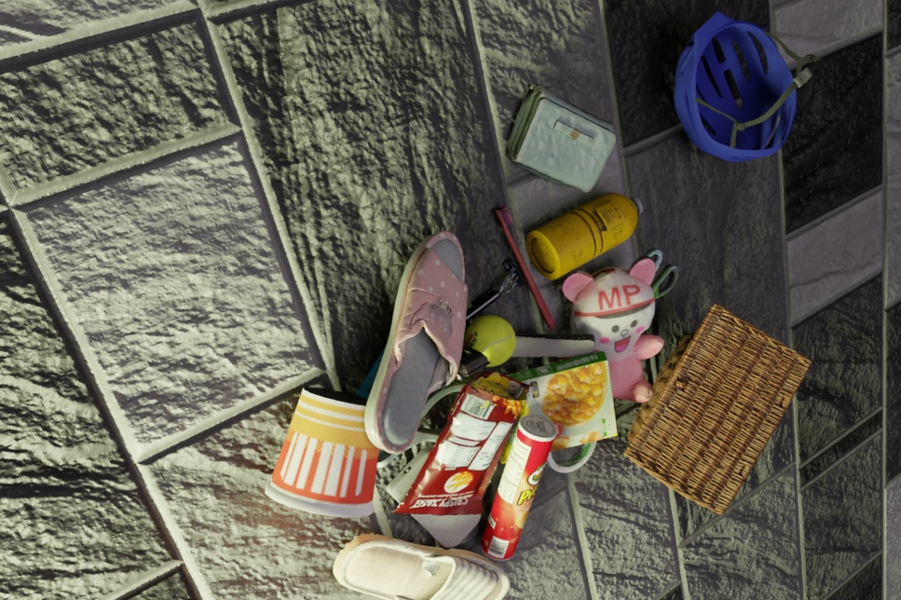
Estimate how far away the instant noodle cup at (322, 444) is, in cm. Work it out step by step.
Edges: (321, 388), (321, 515)
Actual size across the view ≈ 14.4 cm
Size in pixels = 515 - 388 = 127 px
Focal length ≈ 850 px
Depth = focal length * actual size / size in pixels = 850 * 14.4 / 127 = 96.4 cm
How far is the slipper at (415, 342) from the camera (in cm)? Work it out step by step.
Edges: (453, 234), (392, 453)
Actual size across the view ≈ 26.2 cm
Size in pixels = sqrt((453 - 392)^2 + (453 - 234)^2) = 227 px
Depth = focal length * actual size / size in pixels = 850 * 26.2 / 227 = 98.1 cm
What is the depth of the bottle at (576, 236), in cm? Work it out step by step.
Edges: (532, 261), (640, 205)
Actual size across the view ≈ 16.1 cm
Size in pixels = sqrt((640 - 532)^2 + (261 - 205)^2) = 122 px
Depth = focal length * actual size / size in pixels = 850 * 16.1 / 122 = 112.2 cm
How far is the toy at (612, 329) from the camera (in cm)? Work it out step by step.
Edges: (641, 257), (641, 403)
Actual size across the view ≈ 20.1 cm
Size in pixels = 403 - 257 = 146 px
Depth = focal length * actual size / size in pixels = 850 * 20.1 / 146 = 117.0 cm
